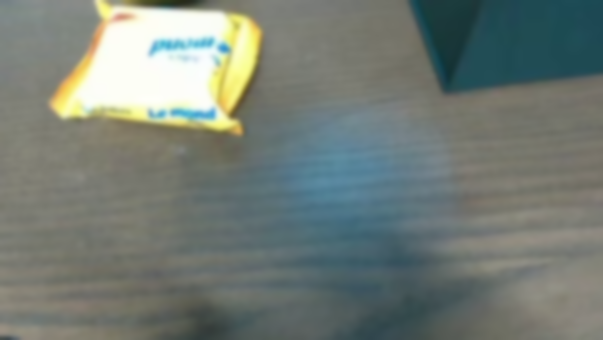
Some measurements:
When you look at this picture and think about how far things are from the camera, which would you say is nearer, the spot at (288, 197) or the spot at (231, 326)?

spot at (231, 326)

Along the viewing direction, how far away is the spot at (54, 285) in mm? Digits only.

190

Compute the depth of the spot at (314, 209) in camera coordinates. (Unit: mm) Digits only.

210

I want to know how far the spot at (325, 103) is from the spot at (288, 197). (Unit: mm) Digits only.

50

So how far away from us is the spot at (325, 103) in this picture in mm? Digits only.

237

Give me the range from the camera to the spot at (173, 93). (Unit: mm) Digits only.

212

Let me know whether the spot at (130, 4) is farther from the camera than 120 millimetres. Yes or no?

yes

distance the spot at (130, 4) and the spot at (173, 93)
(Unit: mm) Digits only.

69

